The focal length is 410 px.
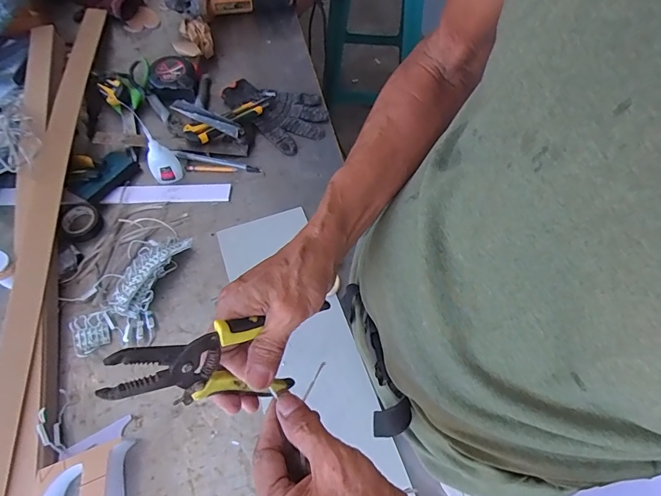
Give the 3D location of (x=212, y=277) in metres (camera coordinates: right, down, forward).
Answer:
(-0.173, 0.043, 0.599)

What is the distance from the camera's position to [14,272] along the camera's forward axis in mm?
557

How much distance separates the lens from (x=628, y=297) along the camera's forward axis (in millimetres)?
185

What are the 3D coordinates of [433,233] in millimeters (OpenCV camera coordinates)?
(75, -11, 298)

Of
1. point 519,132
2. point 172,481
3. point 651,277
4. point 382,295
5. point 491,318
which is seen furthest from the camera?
point 172,481

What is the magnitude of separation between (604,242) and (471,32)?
22.0 centimetres

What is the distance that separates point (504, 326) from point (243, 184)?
0.507 meters

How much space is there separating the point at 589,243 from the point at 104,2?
1.022 metres

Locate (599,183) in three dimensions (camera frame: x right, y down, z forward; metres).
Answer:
(0.119, -0.028, 0.181)

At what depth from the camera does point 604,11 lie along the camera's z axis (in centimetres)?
16.5

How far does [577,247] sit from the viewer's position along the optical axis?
204 millimetres

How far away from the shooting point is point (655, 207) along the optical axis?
163mm

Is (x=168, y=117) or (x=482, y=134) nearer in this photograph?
(x=482, y=134)

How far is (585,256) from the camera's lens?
20.1 cm

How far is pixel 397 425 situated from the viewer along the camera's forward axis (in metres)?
0.359

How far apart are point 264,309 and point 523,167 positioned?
0.197m

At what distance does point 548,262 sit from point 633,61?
0.107m

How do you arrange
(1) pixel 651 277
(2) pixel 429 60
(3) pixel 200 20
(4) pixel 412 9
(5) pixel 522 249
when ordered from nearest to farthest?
1. (1) pixel 651 277
2. (5) pixel 522 249
3. (2) pixel 429 60
4. (3) pixel 200 20
5. (4) pixel 412 9

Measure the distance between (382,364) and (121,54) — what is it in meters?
0.811

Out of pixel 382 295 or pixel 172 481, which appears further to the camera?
pixel 172 481

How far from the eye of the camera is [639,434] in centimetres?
23.8

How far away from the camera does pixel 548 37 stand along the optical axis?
0.195 meters

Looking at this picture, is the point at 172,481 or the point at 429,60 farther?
the point at 172,481
